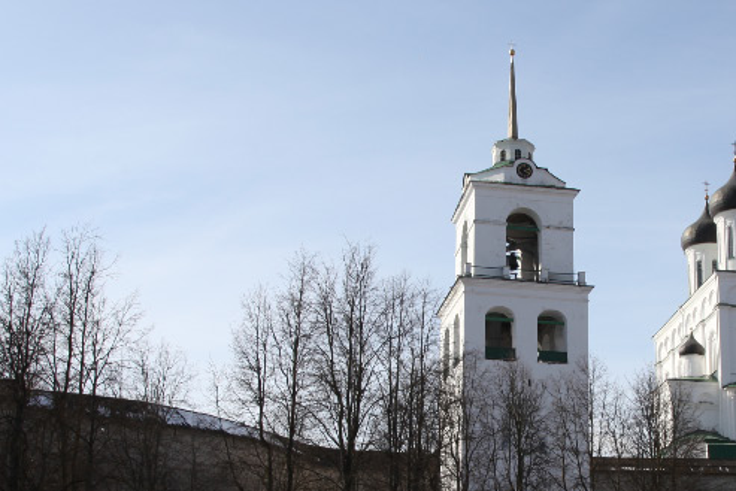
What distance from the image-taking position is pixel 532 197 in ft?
150

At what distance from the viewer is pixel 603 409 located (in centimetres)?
3959

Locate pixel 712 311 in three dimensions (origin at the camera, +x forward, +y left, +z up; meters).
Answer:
(59.60, -18.40, -3.45)

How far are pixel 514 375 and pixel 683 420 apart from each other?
630cm

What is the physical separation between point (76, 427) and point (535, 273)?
23486 millimetres

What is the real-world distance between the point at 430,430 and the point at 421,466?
1712 millimetres

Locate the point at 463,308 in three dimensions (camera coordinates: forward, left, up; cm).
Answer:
(4432, -372, -245)

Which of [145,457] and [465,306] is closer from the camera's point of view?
[145,457]

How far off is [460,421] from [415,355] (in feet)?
11.3

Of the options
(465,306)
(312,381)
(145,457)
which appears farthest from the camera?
(465,306)

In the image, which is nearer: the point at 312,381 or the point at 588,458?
the point at 312,381

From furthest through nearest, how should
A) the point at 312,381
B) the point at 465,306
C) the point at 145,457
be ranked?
the point at 465,306, the point at 145,457, the point at 312,381

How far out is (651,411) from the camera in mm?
37255

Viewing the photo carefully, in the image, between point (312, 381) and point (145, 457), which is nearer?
point (312, 381)

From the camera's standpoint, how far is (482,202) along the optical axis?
4596 centimetres

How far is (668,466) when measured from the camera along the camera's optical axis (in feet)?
112

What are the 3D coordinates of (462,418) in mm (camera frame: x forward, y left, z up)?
(34949, -2893, -5343)

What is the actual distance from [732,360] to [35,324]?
132 ft

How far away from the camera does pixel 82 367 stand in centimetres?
2833

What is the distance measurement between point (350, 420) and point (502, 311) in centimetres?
1742

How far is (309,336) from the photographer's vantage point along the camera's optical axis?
2939 centimetres

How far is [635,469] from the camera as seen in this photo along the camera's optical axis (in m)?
36.5

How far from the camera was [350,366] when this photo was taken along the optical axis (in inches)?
1138
